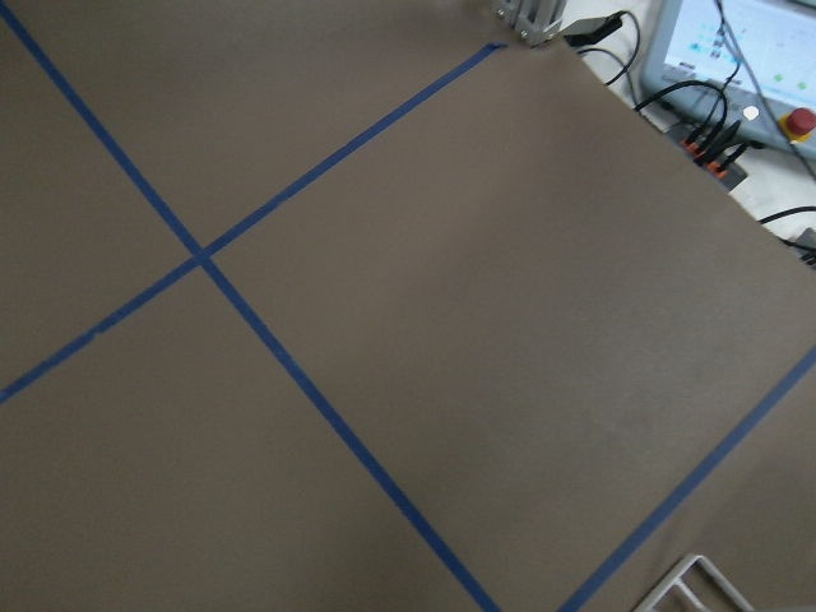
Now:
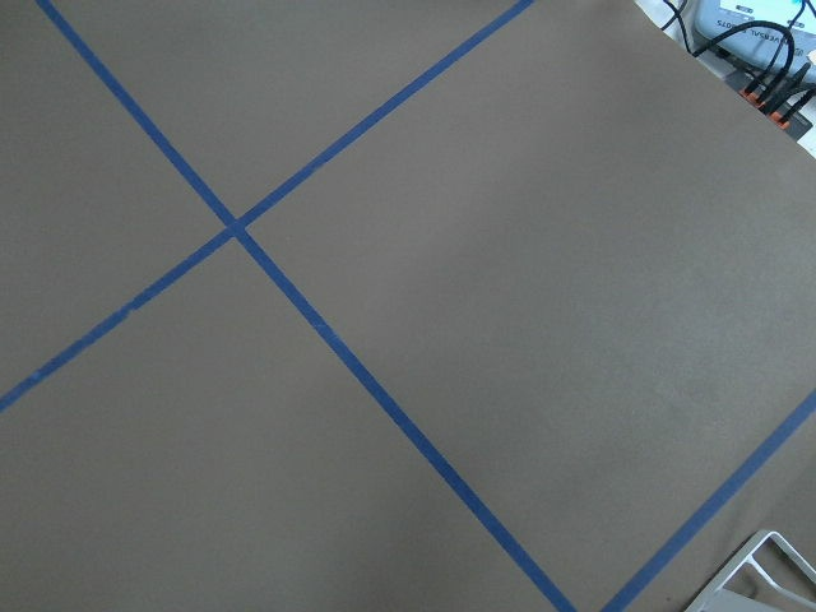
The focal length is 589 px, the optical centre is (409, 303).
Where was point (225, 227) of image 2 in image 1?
[191, 256]
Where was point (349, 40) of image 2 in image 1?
[318, 82]
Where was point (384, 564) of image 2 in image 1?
[333, 584]
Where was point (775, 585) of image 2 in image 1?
[701, 606]
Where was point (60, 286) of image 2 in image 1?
[26, 309]
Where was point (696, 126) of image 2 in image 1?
[637, 175]
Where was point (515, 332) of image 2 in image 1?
[465, 363]
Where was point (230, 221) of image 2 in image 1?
[196, 250]
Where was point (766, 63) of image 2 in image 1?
[705, 116]
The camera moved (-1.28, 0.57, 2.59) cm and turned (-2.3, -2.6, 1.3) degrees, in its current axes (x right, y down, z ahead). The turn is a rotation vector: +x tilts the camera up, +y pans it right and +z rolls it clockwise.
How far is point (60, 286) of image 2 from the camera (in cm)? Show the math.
Match in image 1: (26, 309)
Lens distortion: small
Without the rotation = (26, 309) rotated by (2.3, 2.6, -1.3) degrees = (63, 294)
Parallax in y = 294 − 286 = 8 px, too small to triangulate
Estimated depth ≈ 46.2 cm
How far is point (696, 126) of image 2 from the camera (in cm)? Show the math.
Match in image 1: (637, 175)
Lens distortion: small
Without the rotation = (637, 175) rotated by (2.3, 2.6, -1.3) degrees = (667, 142)
Parallax in x = 667 − 696 = -29 px
Pixels from centre = 667 − 409 = 258 px
Depth = (focal length × move right − pixels from centre × move ahead) / parallax = (589 × (-1.28) − 258 × 2.59) / (-29) = (-753.92 − 668.22) / (-29) = -1422.14 / (-29) = 49.0 cm
